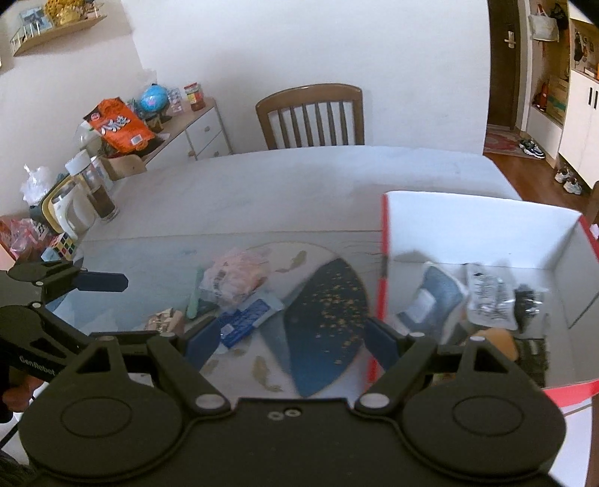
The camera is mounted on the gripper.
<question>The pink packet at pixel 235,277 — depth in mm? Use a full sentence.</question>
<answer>The distance from the camera to the pink packet at pixel 235,277 is 339mm.</answer>
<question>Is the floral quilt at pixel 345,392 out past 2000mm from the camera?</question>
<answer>This photo doesn't show any floral quilt.</answer>
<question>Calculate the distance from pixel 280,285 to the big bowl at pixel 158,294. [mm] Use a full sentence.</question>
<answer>This image doesn't seem to have a big bowl in it.</answer>
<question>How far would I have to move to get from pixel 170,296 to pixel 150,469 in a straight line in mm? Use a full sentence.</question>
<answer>The direct distance between pixel 170,296 and pixel 150,469 works out to 398mm.</answer>
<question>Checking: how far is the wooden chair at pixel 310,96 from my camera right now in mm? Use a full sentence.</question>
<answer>The z-distance from the camera to the wooden chair at pixel 310,96 is 1034mm.</answer>
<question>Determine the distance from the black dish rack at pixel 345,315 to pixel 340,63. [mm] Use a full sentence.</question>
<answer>I can't spot any black dish rack.</answer>
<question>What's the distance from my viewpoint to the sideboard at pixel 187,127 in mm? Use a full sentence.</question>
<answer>Looking through the camera, the sideboard at pixel 187,127 is about 997mm away.</answer>
